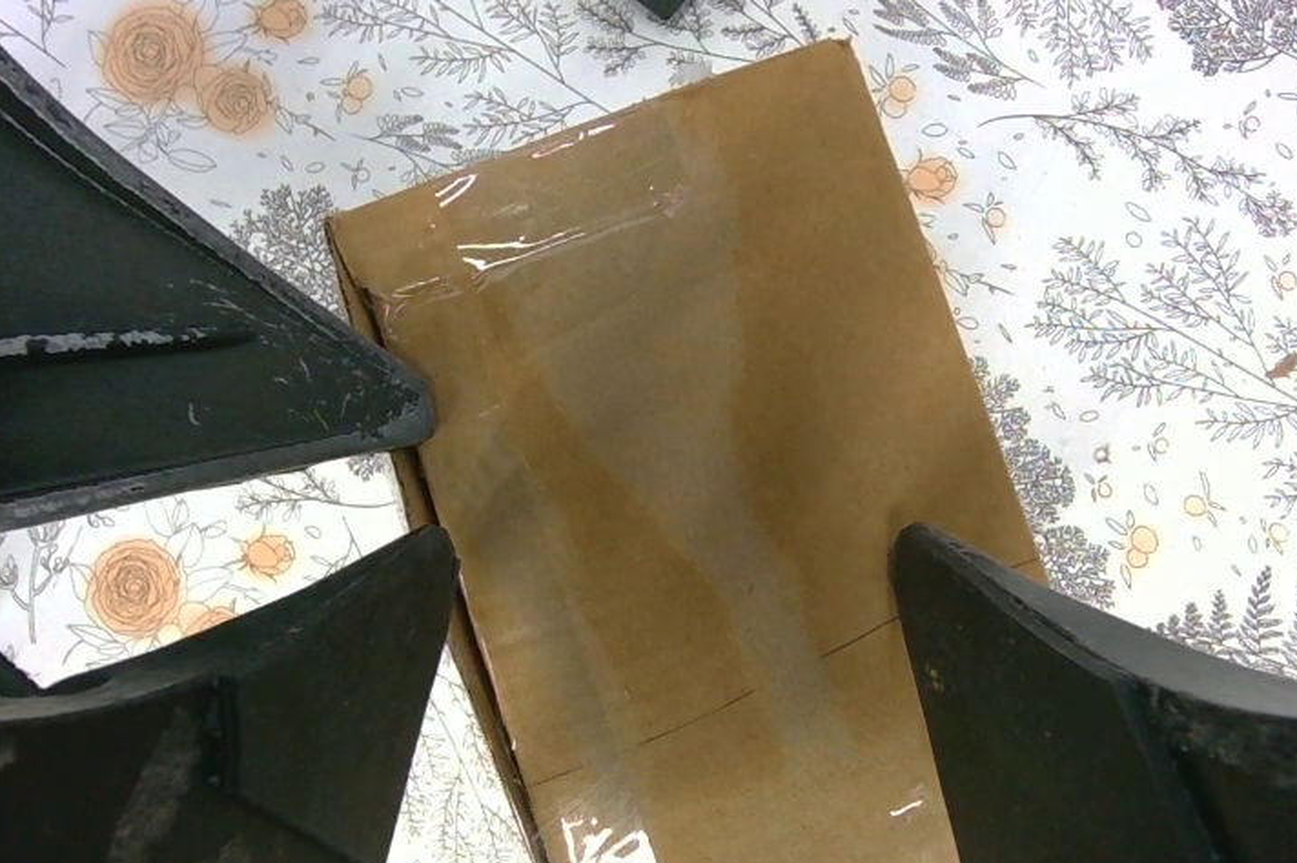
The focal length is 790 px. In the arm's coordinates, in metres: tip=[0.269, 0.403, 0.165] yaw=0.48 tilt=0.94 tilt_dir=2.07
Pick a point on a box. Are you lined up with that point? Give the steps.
Box: pixel (649, 290)
Spot straight below the gripper: (672, 542)
Offset right in the image ≈ -0.004 m
Offset up in the image ≈ 0.048 m
Image right, in the arm's axes = (cos(yaw), sin(yaw)) = (cos(0.48), sin(0.48)) = (0.887, 0.462)
Image up, in the arm's axes = (-sin(yaw), cos(yaw)) = (-0.462, 0.887)
Move = offset right · image right + offset up · image up = -0.004 · (0.887, 0.462) + 0.048 · (-0.462, 0.887) = (-0.026, 0.041) m
Target = tip + move = (0.269, 0.403) + (-0.026, 0.041) = (0.243, 0.444) m
Distance to move = √((-0.026)² + 0.041²) = 0.049 m
Lined up (within 0.02 m)? 0.049 ≥ 0.02, so no
